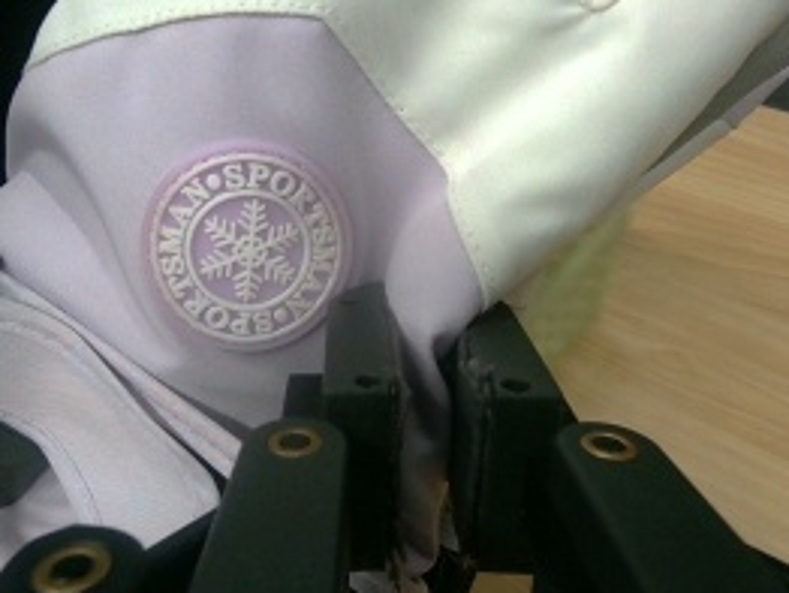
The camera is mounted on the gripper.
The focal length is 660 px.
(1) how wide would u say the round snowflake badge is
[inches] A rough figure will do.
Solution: around 1 inch
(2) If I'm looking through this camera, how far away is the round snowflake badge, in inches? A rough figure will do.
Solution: around 4 inches
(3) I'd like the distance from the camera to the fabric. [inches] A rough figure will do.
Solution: around 4 inches
